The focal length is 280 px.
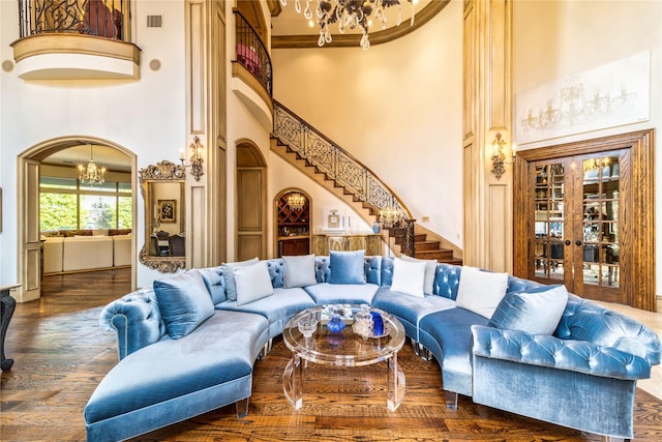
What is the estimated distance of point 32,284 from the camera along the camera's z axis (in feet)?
15.9

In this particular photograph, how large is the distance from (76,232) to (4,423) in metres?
8.13

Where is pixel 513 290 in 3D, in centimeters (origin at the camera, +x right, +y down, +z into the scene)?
(175, 66, 271)

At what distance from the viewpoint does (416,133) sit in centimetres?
775

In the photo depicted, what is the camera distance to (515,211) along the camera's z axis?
5.12m

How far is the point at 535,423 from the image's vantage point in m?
2.01

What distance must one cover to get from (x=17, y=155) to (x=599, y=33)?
31.1 feet

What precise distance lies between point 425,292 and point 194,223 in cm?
344

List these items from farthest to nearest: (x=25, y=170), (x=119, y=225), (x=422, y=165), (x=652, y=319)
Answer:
(x=119, y=225) > (x=422, y=165) > (x=25, y=170) > (x=652, y=319)

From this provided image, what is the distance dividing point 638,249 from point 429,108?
506 centimetres

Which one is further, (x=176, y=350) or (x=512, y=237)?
(x=512, y=237)

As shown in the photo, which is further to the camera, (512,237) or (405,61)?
(405,61)

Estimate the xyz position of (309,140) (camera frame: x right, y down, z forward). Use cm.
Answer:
(-59, -225, 790)

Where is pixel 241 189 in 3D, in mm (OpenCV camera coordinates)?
(-2111, -732, 6680)

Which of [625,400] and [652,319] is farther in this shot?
[652,319]

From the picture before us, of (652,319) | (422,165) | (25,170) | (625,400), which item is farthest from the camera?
(422,165)

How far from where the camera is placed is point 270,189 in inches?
276

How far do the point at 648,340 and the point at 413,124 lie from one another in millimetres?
7012

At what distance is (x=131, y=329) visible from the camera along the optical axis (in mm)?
2133

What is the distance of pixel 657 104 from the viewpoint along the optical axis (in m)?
3.87

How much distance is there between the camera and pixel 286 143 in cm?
760

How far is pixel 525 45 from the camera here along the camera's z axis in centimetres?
499

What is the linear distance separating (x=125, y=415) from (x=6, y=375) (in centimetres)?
203
